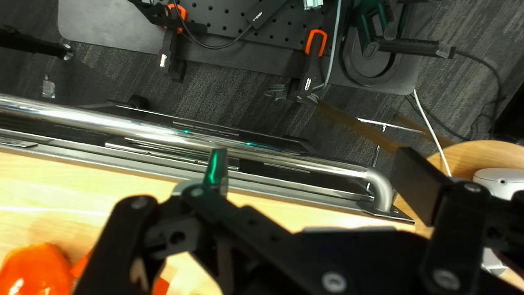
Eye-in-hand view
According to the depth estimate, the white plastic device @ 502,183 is 455 millimetres from the camera.
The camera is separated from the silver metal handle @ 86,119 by 388 millimetres.
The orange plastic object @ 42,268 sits 340 millimetres from the camera.
